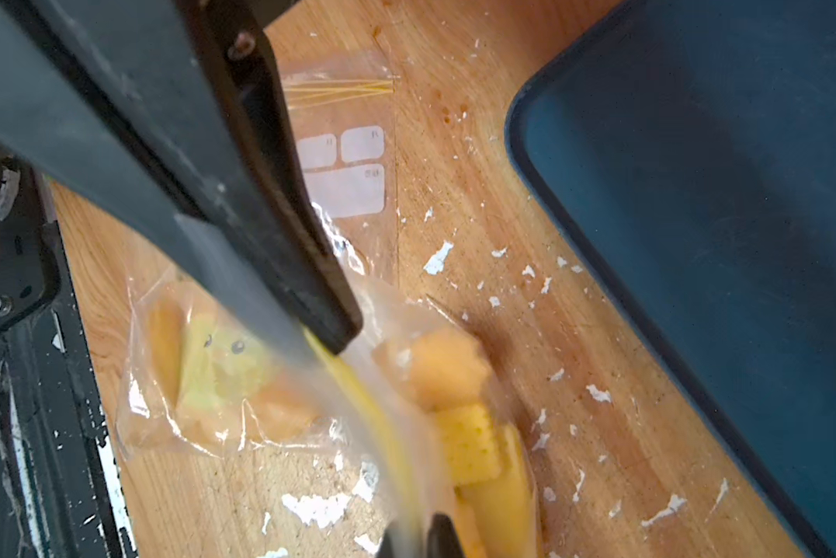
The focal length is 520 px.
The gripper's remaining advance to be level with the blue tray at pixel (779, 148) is 17.7 centimeters.
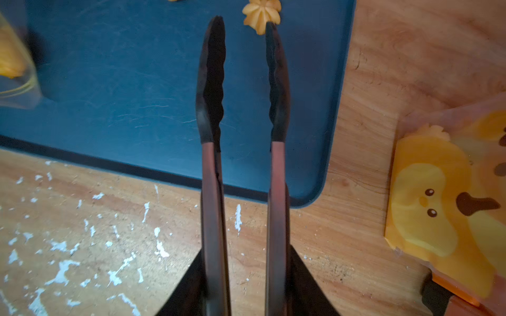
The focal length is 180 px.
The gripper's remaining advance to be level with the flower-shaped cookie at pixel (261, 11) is 18.0 centimeters.
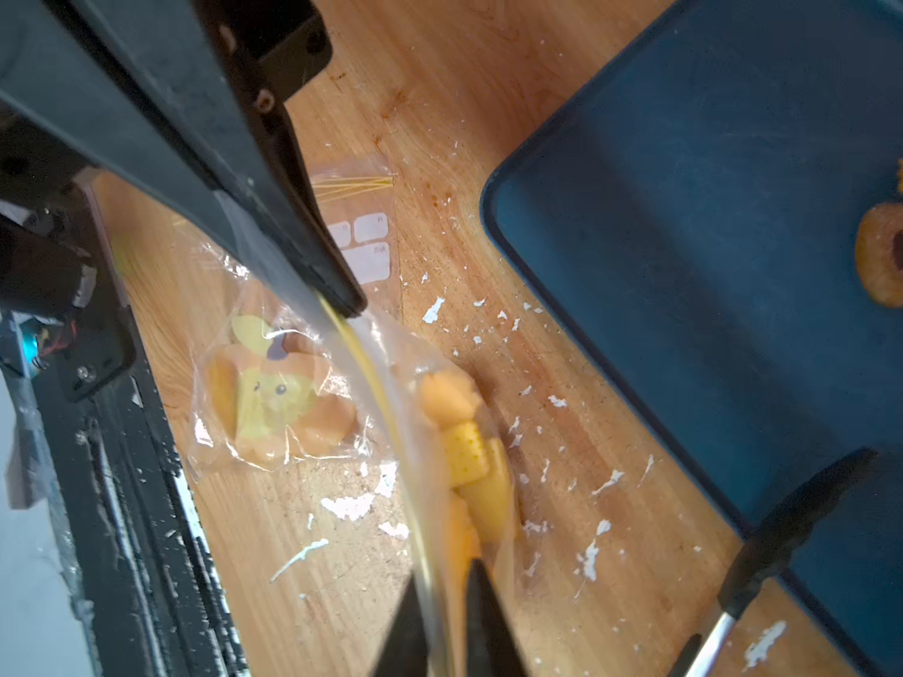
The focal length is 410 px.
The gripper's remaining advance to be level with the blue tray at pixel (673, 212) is 20.2 centimeters.
